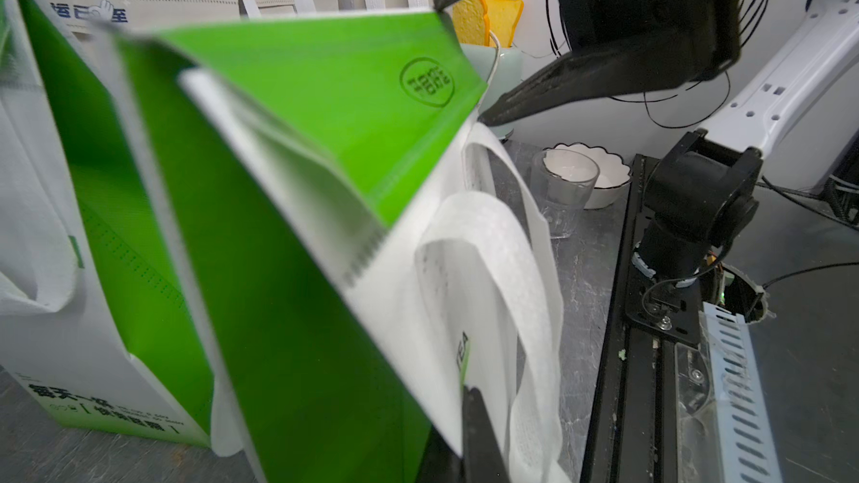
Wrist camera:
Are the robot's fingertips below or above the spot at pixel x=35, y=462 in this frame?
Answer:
Above
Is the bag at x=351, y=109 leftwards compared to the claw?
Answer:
Yes
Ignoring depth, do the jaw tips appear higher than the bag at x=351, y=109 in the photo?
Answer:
No
